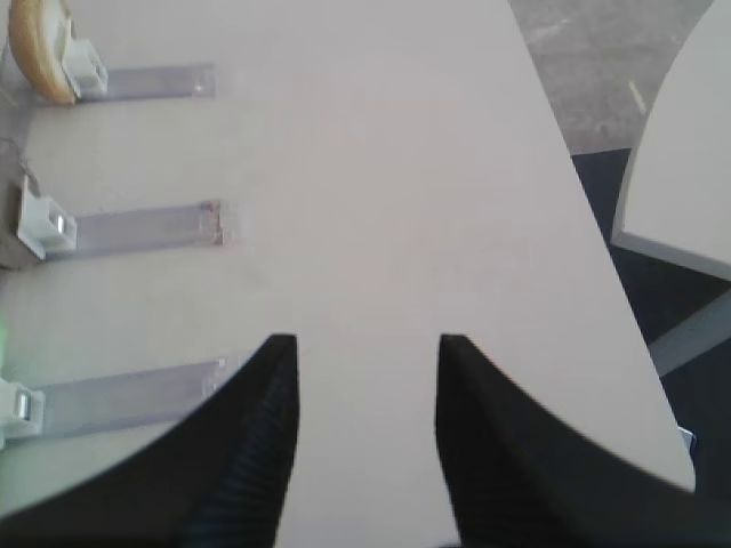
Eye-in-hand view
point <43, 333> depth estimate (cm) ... 36.9
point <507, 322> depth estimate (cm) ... 39.4
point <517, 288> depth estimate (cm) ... 40.7
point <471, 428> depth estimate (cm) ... 9.1
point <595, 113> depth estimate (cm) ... 166.3
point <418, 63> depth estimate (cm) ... 51.1
